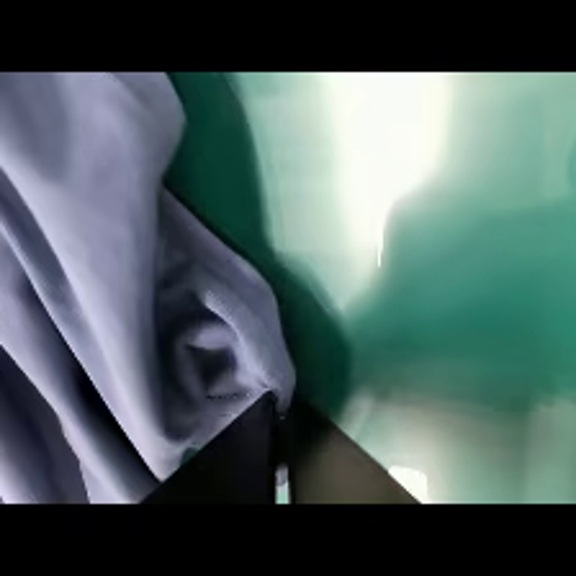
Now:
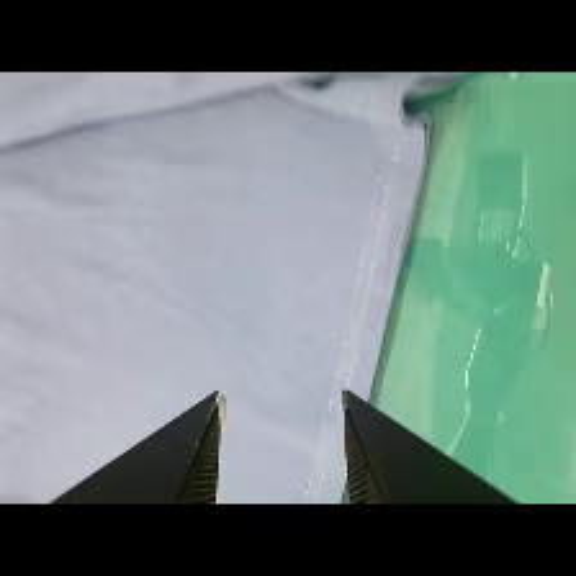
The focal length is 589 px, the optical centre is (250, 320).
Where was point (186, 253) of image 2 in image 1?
out of view
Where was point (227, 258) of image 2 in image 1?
out of view
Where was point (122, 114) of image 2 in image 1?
out of view
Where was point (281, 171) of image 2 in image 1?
out of view
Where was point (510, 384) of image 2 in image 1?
out of view
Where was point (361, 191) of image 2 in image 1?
out of view
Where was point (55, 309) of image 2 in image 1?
out of view
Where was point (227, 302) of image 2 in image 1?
out of view
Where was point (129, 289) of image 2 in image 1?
out of view
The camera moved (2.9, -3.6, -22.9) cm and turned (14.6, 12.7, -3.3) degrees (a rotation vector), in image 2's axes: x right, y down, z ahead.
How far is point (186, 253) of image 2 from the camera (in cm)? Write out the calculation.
In image 1: out of view, so can't triangulate
Depth ≈ 34.9 cm
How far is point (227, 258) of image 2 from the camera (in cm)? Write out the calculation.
In image 1: out of view, so can't triangulate
Depth ≈ 34.0 cm
